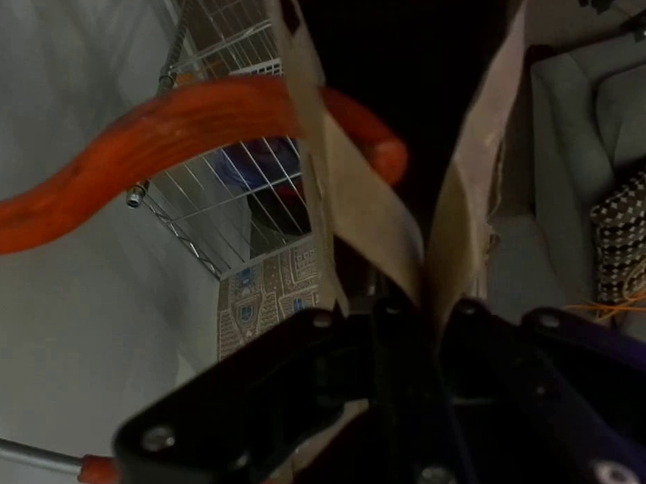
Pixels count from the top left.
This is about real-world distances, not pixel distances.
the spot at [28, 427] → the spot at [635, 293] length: 1593 millimeters
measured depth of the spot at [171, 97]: 140 millimeters
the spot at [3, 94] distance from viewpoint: 667 millimeters
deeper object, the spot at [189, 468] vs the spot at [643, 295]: the spot at [643, 295]
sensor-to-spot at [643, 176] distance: 1225 millimeters
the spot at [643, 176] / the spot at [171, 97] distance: 1357 millimeters
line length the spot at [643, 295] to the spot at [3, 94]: 1708 millimeters
